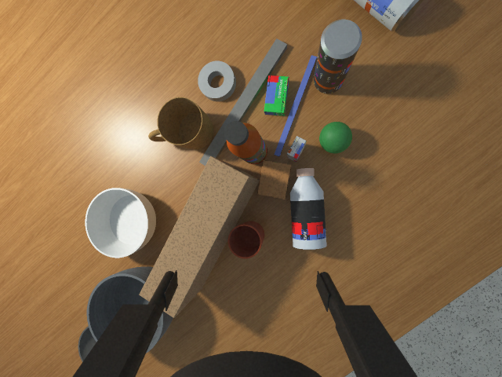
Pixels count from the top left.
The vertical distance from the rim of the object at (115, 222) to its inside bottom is 48 mm.
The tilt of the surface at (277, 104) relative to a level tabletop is 0°.
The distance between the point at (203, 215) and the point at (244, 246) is 134 mm.
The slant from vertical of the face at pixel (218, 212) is 90°.
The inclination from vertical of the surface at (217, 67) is 88°.
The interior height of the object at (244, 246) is 64 mm.
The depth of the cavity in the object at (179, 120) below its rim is 73 mm.
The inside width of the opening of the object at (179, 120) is 79 mm.
